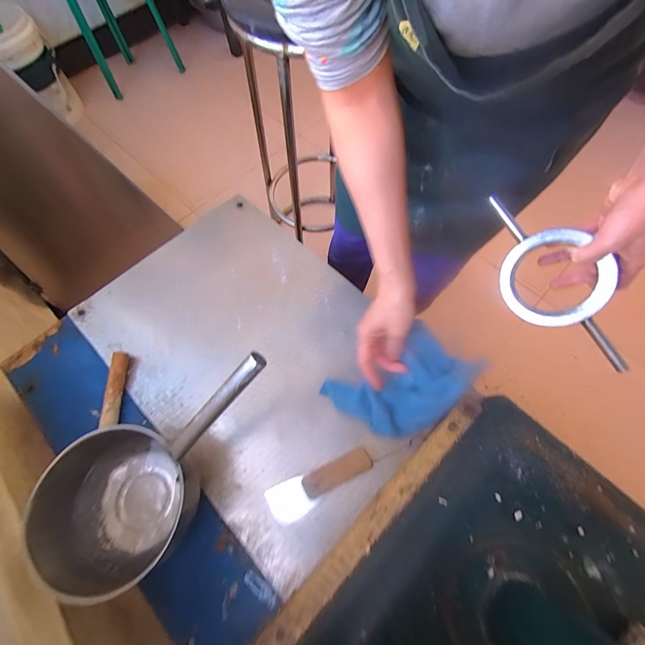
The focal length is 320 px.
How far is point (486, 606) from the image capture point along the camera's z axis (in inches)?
13.06

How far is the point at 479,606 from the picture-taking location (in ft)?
1.091

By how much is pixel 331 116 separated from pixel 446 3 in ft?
0.472

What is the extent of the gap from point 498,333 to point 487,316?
69mm

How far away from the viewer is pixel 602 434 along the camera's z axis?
37.69 inches

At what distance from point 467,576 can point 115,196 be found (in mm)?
1470

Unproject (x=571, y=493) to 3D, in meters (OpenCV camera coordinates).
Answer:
(0.293, 0.201, 0.377)

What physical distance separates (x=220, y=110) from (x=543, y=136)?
6.332 feet

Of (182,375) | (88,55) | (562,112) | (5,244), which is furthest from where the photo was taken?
(88,55)

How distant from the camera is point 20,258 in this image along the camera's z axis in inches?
40.38

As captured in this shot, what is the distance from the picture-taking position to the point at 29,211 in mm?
1063

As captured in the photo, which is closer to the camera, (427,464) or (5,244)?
(427,464)

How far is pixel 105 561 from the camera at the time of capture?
0.378 meters

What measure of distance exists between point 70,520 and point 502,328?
1148 millimetres

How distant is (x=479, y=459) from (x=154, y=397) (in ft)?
1.498

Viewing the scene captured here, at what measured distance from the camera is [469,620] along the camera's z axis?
32.9 centimetres

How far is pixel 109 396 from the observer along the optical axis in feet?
1.504

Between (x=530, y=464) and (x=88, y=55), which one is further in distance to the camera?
(x=88, y=55)

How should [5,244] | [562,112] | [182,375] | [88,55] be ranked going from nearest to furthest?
[562,112]
[182,375]
[5,244]
[88,55]

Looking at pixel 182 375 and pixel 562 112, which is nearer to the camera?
pixel 562 112

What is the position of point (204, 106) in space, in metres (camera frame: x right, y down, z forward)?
(-0.656, -1.200, 1.779)

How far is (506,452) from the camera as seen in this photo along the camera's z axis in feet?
1.312

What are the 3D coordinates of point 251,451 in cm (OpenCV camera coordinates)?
(-9.8, 18.0, 44.6)
